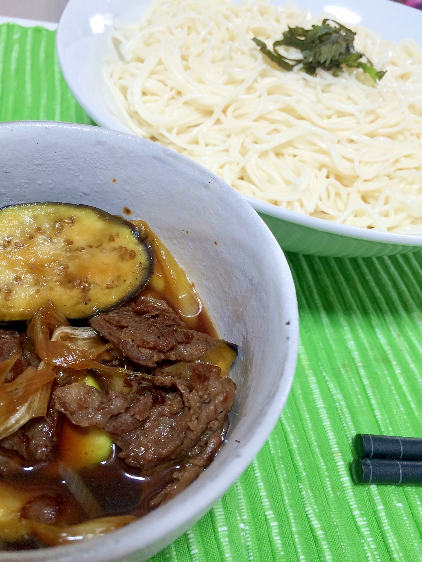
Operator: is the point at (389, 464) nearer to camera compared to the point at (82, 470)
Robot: No.
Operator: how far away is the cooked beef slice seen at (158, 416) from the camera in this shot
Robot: The depth of the cooked beef slice seen at (158, 416) is 7.1in.
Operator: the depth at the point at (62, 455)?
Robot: The point at (62, 455) has a depth from the camera of 6.9in.
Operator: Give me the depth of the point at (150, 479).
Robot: The point at (150, 479) appears at a camera distance of 6.9in.
